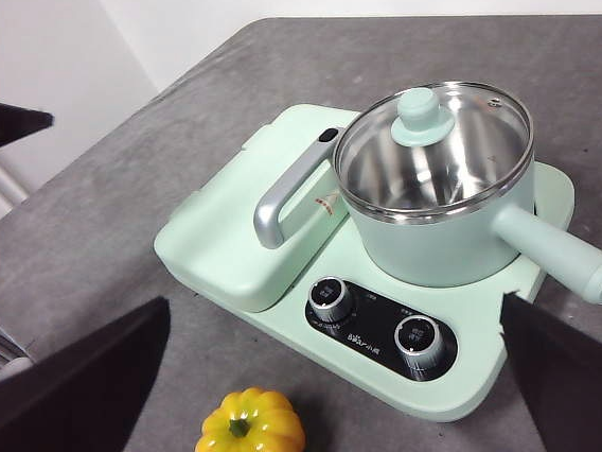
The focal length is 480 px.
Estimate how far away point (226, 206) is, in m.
0.492
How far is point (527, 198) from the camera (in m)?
0.352
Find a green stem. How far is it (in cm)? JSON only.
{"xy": [240, 426], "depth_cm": 35.7}
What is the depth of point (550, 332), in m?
0.098
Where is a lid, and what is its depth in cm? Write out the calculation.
Pixel: (440, 149)
Edges: (340, 180), (531, 122)
Size in pixels = sqrt((531 - 340)^2 + (180 - 122)^2) = 200 px
Actual size ≈ 15.2 cm
Depth = focal length * actual size / size in pixels = 480 * 15.2 / 200 = 36.5 cm
